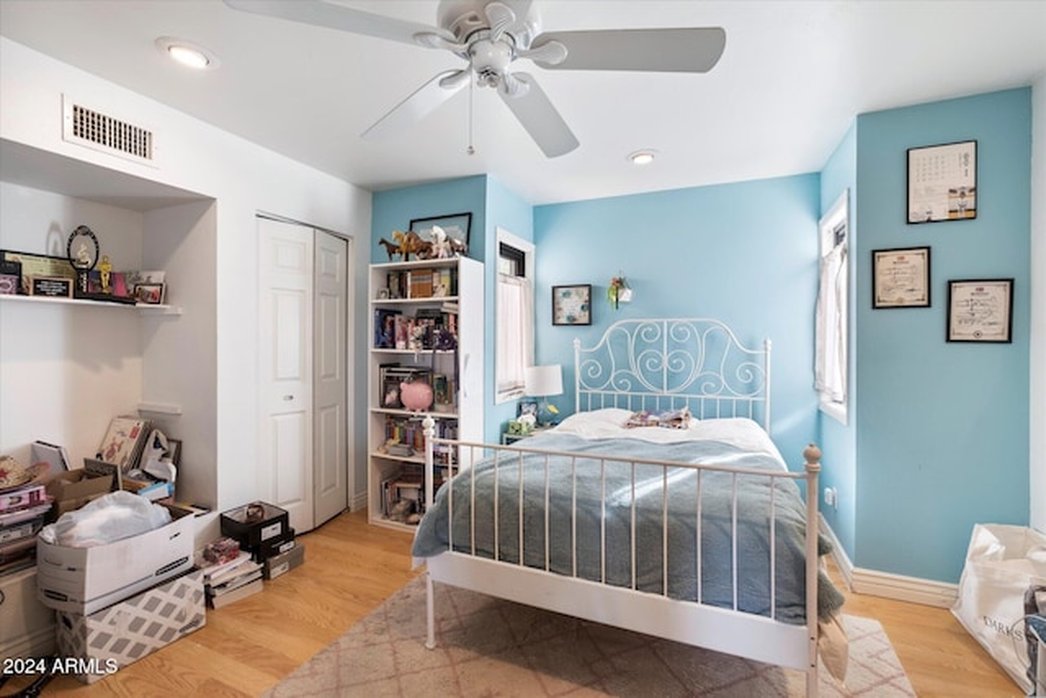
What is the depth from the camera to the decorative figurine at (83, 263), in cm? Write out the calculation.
Edge pixels: (84, 225), (84, 293)
True span parallel to the image plane ~ 38.2 cm
Span in pixels = 293 - 225 = 68 px
Focal length ~ 460 px
Distance from the camera = focal length * true span / span in pixels = 460 * 38.2 / 68 = 258.4 cm
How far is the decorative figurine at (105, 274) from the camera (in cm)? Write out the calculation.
Edge pixels: (102, 255), (109, 292)
True span parallel to the image plane ~ 20.9 cm
Span in pixels = sqrt((109 - 102)**2 + (292 - 255)**2) = 38 px
Distance from the camera = focal length * true span / span in pixels = 460 * 20.9 / 38 = 253.0 cm
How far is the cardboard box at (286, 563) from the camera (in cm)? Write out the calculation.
Edge pixels: (262, 570), (304, 550)
True span parallel to the image plane ~ 27.3 cm
Span in pixels = sqrt((304 - 262)**2 + (570 - 550)**2) = 47 px
Distance from the camera = focal length * true span / span in pixels = 460 * 27.3 / 47 = 267.2 cm
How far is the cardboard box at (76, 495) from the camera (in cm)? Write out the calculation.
Edge pixels: (47, 515), (119, 478)
True span parallel to the image plane ~ 39.2 cm
Span in pixels = sqrt((119 - 47)**2 + (515 - 478)**2) = 81 px
Distance from the camera = focal length * true span / span in pixels = 460 * 39.2 / 81 = 222.6 cm
